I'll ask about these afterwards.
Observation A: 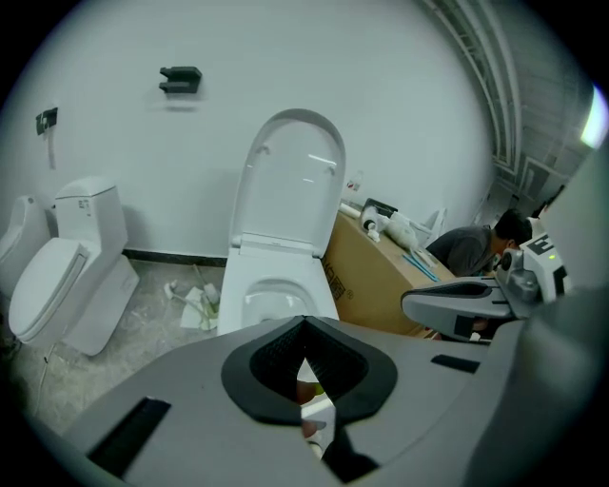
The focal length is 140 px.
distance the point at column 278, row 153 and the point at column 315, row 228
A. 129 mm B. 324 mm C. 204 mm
B. 324 mm
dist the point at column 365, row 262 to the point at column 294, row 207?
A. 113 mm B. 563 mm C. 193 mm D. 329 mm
D. 329 mm
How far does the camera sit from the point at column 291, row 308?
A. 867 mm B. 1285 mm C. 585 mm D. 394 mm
C. 585 mm
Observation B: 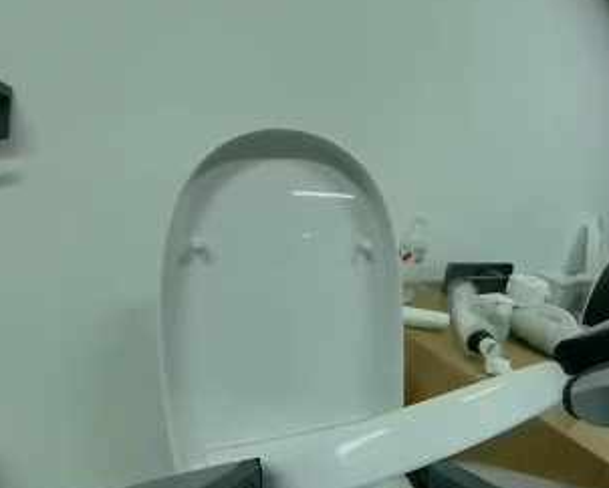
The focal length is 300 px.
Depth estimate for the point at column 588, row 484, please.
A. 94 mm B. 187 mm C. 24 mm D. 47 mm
B. 187 mm
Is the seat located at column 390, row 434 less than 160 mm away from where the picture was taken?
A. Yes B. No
A. Yes
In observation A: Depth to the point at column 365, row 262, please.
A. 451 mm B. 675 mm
A. 451 mm
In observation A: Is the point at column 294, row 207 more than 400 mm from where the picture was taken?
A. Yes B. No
A. Yes
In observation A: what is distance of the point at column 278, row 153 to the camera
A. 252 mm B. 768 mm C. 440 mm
C. 440 mm
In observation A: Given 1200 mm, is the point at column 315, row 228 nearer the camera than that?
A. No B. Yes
B. Yes
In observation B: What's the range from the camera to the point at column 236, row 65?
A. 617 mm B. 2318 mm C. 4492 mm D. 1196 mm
A. 617 mm
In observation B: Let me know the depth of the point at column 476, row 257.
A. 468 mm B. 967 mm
B. 967 mm
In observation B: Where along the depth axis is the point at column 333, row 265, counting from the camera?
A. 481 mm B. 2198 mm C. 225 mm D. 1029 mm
A. 481 mm
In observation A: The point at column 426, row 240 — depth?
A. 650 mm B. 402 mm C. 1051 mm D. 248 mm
C. 1051 mm
